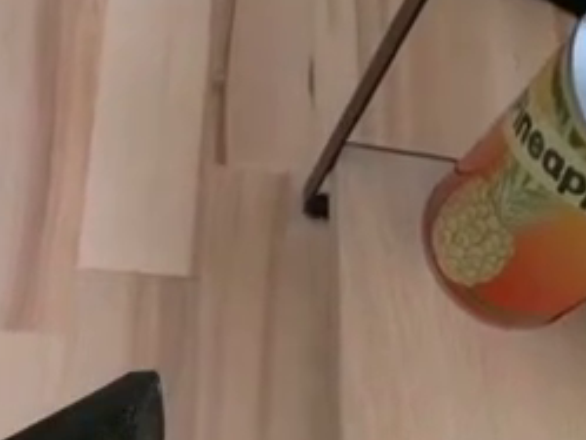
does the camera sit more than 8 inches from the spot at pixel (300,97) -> yes
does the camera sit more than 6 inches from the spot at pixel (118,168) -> yes
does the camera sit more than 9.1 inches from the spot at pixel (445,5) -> yes
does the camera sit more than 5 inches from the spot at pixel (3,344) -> yes
